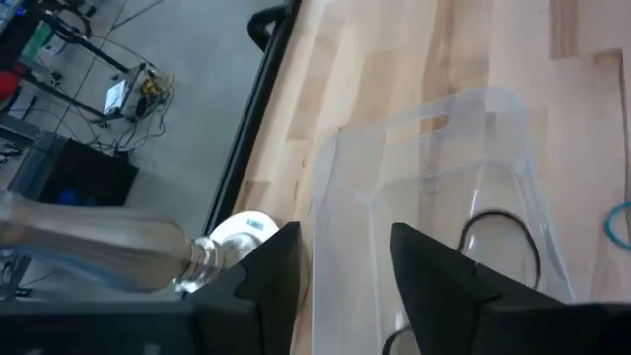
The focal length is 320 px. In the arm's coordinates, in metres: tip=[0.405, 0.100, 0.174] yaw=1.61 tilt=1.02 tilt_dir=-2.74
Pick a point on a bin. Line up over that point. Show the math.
Bin: at (434, 187)
Going straight down, the gripper lands at: (450, 313)
Gap right in the picture: about 0.010 m, after correcting for the viewing angle (in raw pixels, the point is left of the landing spot)
Gap up in the picture: about 0.098 m
Picture right, in the arm's axes = (cos(yaw), sin(yaw)) = (cos(1.61), sin(1.61)) = (-0.039, 0.999)
Picture up, in the arm's axes = (-sin(yaw), cos(yaw)) = (-0.999, -0.039)
Move = gap right * picture right + gap up * picture up = 0.010 * (-0.039, 0.999) + 0.098 * (-0.999, -0.039) = (-0.098, 0.006) m
Goal = tip + move = (0.405, 0.100) + (-0.098, 0.006) = (0.307, 0.106) m
Length of the move = sqrt((-0.098)^2 + 0.006^2) = 0.098 m
Lined up before moving (within 0.02 m)? 0.098 >= 0.02, so no
